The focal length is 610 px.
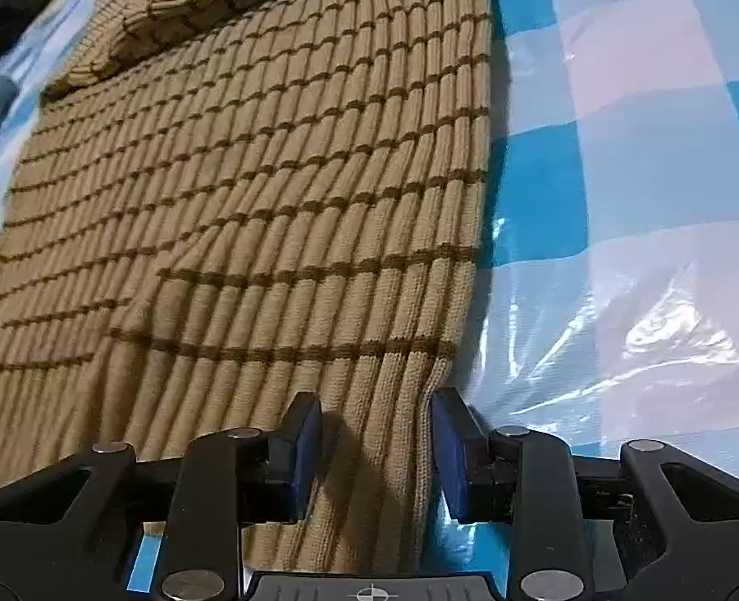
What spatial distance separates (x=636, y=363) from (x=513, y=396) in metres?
0.03

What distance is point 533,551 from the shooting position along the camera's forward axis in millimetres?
64

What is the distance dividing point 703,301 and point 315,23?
0.23 metres

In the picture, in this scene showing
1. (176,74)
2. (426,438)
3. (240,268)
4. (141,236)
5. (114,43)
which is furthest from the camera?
(114,43)

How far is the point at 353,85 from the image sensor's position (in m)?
0.25

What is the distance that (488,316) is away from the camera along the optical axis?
0.563 feet

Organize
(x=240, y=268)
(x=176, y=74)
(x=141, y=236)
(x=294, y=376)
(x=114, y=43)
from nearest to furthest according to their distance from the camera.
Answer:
(x=294, y=376) → (x=240, y=268) → (x=141, y=236) → (x=176, y=74) → (x=114, y=43)

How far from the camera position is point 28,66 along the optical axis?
64.2cm

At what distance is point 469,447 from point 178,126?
0.27m

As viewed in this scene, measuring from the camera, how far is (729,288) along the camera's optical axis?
14.1 centimetres

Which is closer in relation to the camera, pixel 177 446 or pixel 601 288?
pixel 601 288

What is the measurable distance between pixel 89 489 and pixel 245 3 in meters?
0.33

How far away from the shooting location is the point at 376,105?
23.5 centimetres

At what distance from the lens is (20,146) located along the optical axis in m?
0.43

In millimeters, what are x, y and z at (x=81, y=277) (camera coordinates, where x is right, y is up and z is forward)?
(-141, 9, 277)

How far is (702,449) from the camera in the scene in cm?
12.5

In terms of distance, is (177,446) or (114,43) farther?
(114,43)

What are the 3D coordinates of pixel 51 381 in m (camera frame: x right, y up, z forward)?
(-0.143, -0.038, 0.247)

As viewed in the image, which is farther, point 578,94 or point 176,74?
point 176,74

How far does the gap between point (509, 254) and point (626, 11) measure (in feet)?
0.38

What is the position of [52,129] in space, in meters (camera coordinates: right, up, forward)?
(-0.234, 0.122, 0.392)

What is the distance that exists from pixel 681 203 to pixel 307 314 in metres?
0.12

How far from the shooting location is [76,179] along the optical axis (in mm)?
337
